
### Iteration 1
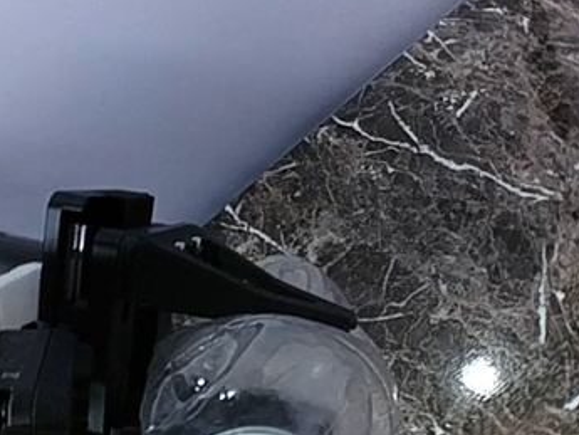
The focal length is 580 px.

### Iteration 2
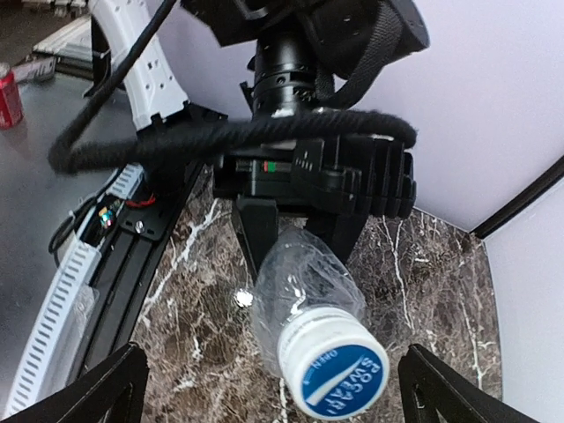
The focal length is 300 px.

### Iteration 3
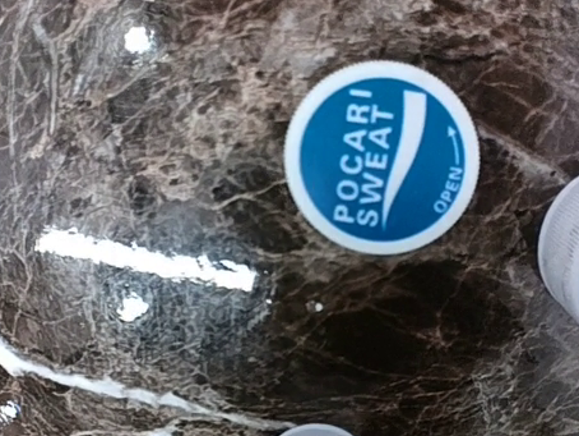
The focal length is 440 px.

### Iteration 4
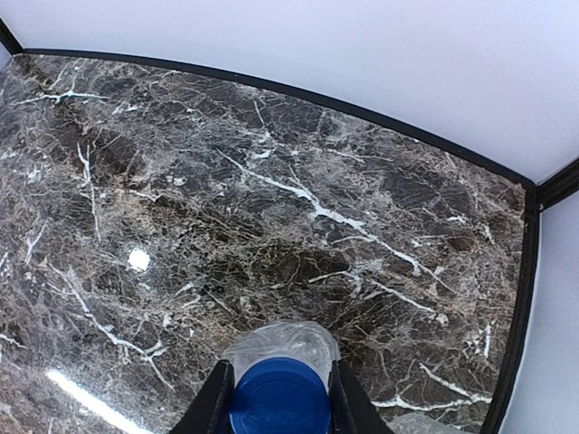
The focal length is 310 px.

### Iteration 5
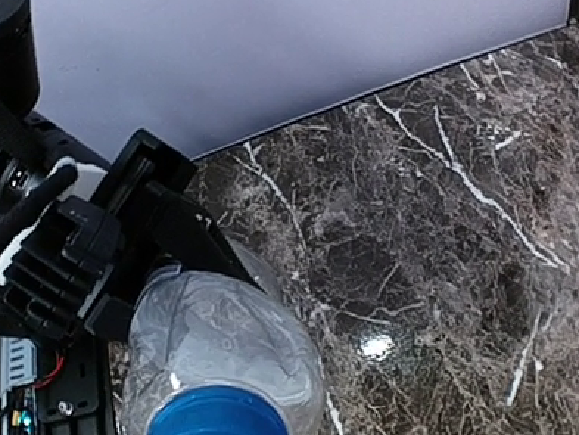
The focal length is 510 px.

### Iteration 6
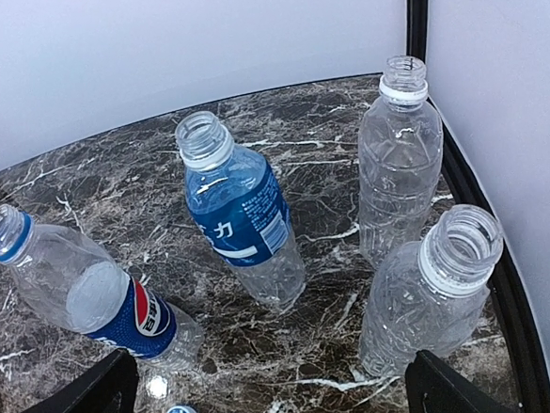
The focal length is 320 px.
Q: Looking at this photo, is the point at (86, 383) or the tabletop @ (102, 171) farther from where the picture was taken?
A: The tabletop @ (102, 171), by depth.
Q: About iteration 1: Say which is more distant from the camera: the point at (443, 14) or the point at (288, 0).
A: The point at (443, 14), I'd say.
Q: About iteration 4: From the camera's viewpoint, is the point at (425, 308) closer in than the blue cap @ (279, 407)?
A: no
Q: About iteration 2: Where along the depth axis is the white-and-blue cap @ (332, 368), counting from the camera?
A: That's 3.1 inches.
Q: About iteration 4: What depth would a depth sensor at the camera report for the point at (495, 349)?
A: Somewhere near 11.3 inches.
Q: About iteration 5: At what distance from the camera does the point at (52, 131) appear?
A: 8.9 inches from the camera.
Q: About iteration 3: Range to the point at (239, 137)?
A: Roughly 3.2 inches.
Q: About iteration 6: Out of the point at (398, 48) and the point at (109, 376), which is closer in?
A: The point at (109, 376), I think.
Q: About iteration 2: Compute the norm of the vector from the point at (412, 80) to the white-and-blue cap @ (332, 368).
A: Just about 20.1 inches.
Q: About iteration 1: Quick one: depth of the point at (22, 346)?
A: 4.7 inches or so.
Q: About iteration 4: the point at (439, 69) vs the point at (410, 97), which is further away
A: The point at (410, 97), by depth.
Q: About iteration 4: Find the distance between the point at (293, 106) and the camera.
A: That's 15.6 inches.
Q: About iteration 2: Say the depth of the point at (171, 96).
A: Approximately 13.0 inches.
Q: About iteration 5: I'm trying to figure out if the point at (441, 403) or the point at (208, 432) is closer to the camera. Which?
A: The point at (208, 432) sits closer.
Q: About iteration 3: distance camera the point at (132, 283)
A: 3.7 inches from the camera.
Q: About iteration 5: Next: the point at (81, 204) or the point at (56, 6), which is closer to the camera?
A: The point at (81, 204) is closest.
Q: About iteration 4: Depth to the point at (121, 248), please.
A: It's roughly 13.1 inches from the lens.
